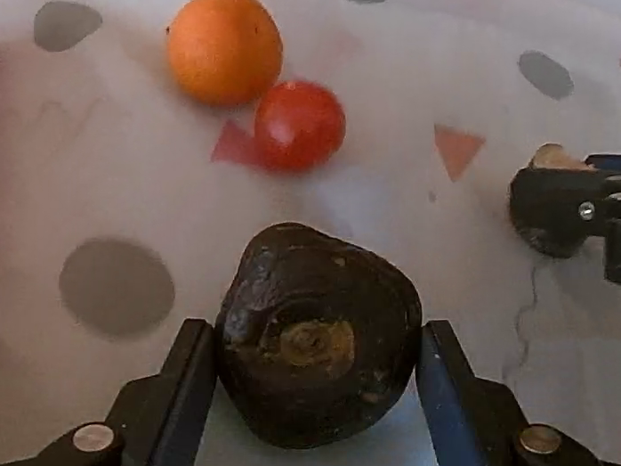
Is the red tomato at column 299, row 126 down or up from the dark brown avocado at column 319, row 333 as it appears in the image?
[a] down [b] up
[b]
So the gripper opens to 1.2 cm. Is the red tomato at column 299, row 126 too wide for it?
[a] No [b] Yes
[b]
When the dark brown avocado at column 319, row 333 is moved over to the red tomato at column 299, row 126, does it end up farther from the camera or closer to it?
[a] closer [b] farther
[b]
